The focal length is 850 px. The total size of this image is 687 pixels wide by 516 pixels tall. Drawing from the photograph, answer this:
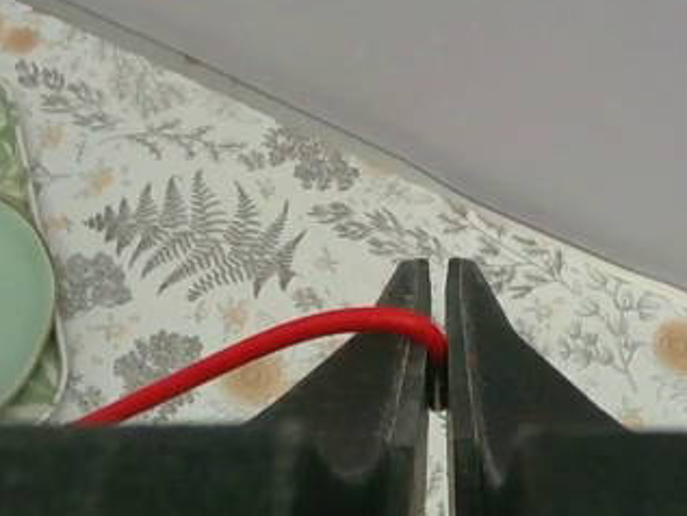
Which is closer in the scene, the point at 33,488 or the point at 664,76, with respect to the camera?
the point at 33,488

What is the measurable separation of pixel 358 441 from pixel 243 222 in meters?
0.565

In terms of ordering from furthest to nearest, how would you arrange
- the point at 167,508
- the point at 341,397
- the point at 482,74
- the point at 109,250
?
the point at 109,250 → the point at 482,74 → the point at 341,397 → the point at 167,508

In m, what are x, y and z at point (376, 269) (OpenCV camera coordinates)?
(0.024, 0.007, 0.611)

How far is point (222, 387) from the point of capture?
0.580 m

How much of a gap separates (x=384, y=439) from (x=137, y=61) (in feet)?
2.217

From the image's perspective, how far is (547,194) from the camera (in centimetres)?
60.2

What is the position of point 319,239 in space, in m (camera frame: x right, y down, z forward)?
(-0.016, -0.014, 0.624)

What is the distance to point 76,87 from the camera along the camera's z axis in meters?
0.695

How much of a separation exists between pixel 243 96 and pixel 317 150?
84 millimetres

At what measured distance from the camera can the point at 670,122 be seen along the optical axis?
48.1 cm

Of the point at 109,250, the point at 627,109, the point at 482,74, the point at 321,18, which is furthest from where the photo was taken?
the point at 109,250

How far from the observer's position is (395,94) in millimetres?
608

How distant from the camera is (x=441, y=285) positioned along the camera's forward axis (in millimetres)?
127

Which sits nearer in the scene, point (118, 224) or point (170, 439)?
point (170, 439)

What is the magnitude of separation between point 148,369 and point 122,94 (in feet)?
0.761

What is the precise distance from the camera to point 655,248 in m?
0.584

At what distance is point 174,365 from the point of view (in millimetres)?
587

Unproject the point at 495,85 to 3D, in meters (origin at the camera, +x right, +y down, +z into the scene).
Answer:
(0.099, -0.112, 0.541)

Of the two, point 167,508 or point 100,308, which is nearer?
point 167,508

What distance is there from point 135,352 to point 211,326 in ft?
0.168

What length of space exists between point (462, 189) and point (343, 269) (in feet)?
0.367

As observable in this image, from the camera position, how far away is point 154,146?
667 mm
